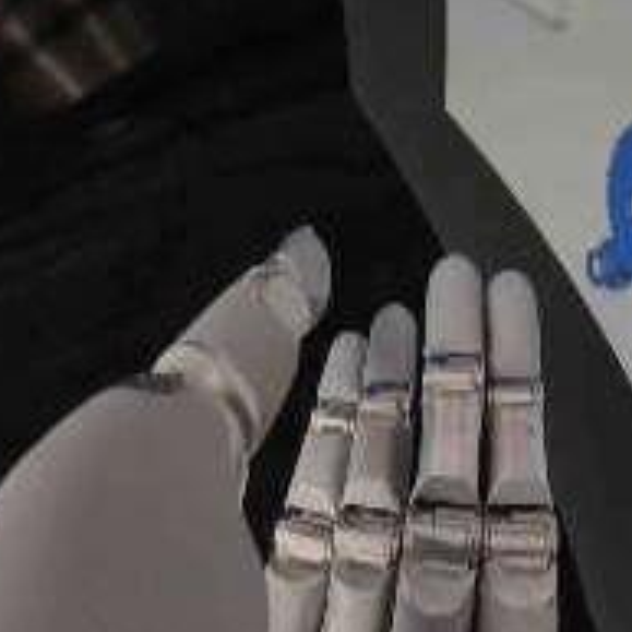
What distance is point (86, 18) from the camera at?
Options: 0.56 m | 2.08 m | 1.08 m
1.08 m
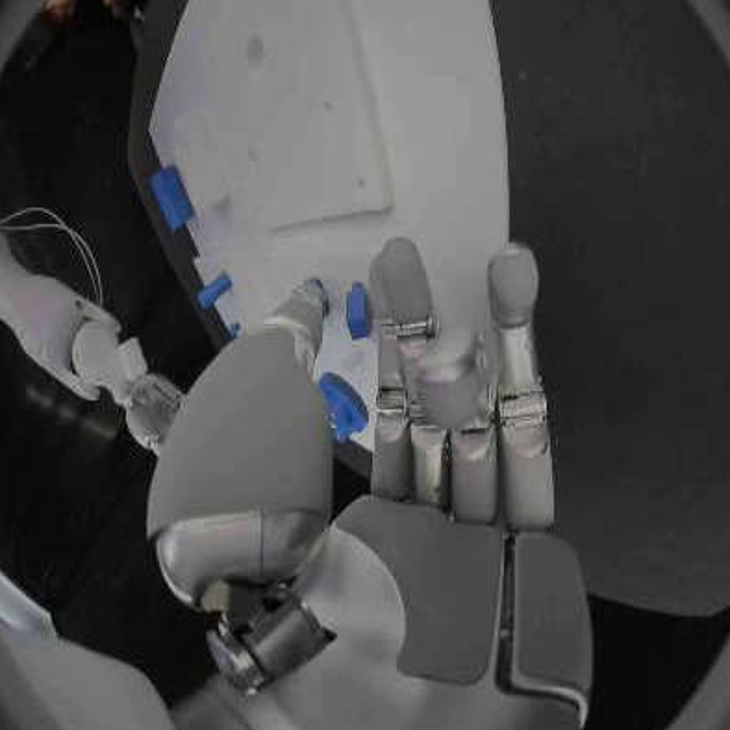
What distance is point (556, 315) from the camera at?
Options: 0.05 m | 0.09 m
0.09 m
